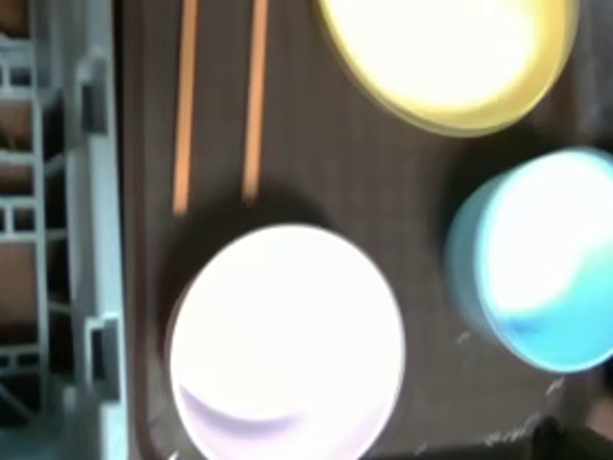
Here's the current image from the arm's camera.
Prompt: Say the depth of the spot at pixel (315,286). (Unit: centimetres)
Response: The depth is 37.1 centimetres.

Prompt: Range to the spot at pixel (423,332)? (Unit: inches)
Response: Roughly 17.1 inches from the viewpoint.

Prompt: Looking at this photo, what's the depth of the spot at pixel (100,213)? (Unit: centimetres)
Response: Depth: 24.6 centimetres.

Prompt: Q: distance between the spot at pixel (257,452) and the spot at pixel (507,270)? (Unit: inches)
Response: It comes to 7.8 inches.

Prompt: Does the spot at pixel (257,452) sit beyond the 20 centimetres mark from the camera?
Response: yes

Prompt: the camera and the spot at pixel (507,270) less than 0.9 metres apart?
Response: yes

